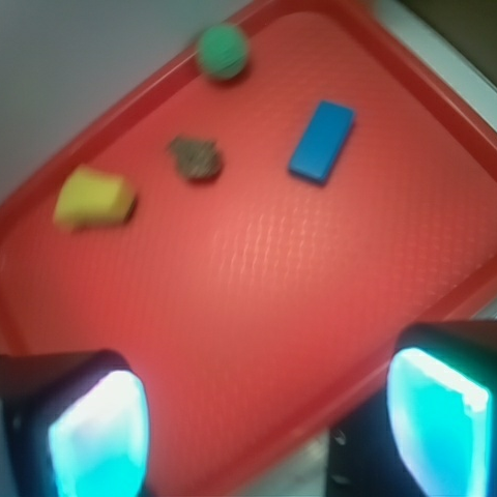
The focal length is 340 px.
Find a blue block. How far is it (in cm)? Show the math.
Position in the image: (323, 141)
Endpoints: (304, 132), (341, 151)
Span in the image = √((341 - 304)² + (151 - 132)²) = 42 px
Real span ≈ 3.1 cm
Depth = focal length × real span / span in the image = 340 × 3.1 / 42 = 25.1 cm
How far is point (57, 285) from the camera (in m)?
0.277
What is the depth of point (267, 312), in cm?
25.2
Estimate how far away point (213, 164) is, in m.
0.259
